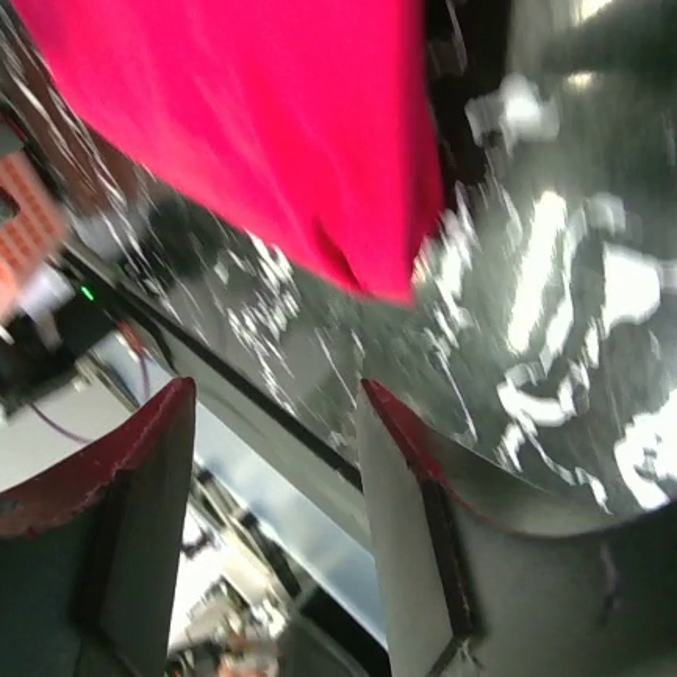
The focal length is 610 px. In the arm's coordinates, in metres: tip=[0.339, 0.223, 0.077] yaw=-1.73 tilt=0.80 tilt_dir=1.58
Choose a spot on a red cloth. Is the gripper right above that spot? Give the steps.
Red cloth: at (249, 60)
Where the gripper would land: (395, 277)
Offset right in the picture ≈ -0.060 m
Offset up in the picture ≈ 0.035 m
Picture right, in the arm's axes = (cos(yaw), sin(yaw)) = (cos(-1.73), sin(-1.73)) = (-0.159, -0.987)
Picture up, in the arm's axes = (-sin(yaw), cos(yaw)) = (0.987, -0.159)
Move = offset right · picture right + offset up · picture up = -0.060 · (-0.159, -0.987) + 0.035 · (0.987, -0.159) = (0.044, 0.054) m
Goal = tip + move = (0.339, 0.223) + (0.044, 0.054) = (0.383, 0.277) m
Distance to move = √(0.044² + 0.054²) = 0.070 m
Lined up (within 0.02 m)? 0.070 ≥ 0.02, so no
